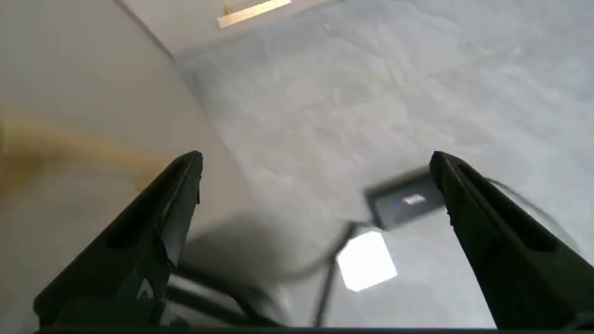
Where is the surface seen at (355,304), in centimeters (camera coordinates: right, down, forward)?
(15.3, 35.2, 77.2)

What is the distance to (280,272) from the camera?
0.785 m

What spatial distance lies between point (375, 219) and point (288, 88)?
1.361 feet

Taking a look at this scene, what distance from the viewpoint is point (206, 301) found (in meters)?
0.555

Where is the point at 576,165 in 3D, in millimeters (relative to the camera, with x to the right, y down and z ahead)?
(731, -1, 790)

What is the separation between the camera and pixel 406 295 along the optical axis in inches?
30.38

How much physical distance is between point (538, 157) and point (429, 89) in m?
0.333

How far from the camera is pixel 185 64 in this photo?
824 mm

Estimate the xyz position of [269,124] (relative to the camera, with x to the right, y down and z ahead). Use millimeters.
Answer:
(-69, -110, 814)

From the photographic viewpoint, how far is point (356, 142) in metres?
0.807

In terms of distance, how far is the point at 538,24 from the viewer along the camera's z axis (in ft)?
2.723

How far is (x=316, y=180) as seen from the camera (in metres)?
0.800

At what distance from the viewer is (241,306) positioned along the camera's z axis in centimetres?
56.9

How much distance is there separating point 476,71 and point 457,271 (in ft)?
1.739

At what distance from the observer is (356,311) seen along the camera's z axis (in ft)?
2.530

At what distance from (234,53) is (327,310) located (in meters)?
0.719

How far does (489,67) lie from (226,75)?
2.326 ft

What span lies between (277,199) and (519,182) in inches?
24.76
